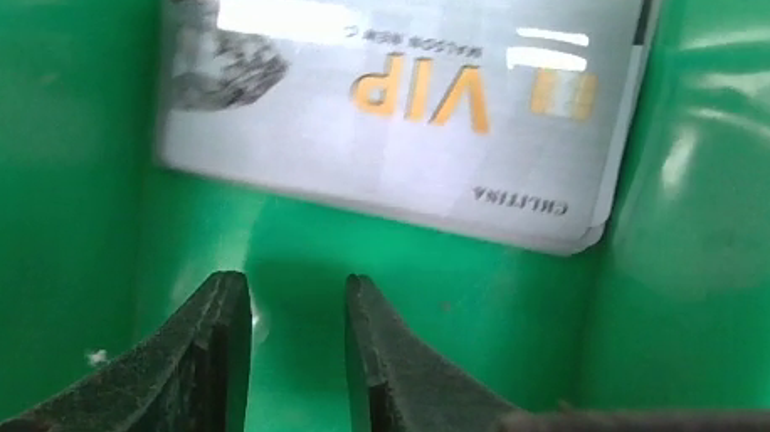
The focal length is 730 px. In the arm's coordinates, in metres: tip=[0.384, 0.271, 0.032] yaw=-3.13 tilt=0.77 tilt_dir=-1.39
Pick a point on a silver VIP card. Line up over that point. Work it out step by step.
Silver VIP card: pixel (402, 76)
Where the gripper would land: (302, 280)
Gap right in the image ≈ 0.021 m
Gap up in the image ≈ 0.043 m
Image right, in the arm's axes = (cos(yaw), sin(yaw)) = (cos(-3.13), sin(-3.13)) = (-1.000, -0.012)
Image up, in the arm's axes = (-sin(yaw), cos(yaw)) = (0.012, -1.000)
Move = gap right · image right + gap up · image up = 0.021 · (-1.000, -0.012) + 0.043 · (0.012, -1.000) = (-0.020, -0.043) m
Target = tip + move = (0.384, 0.271) + (-0.020, -0.043) = (0.364, 0.228) m
Distance to move = √((-0.020)² + (-0.043)²) = 0.047 m
Lined up to begin with (within 0.02 m)? 0.047 ≥ 0.02, so no
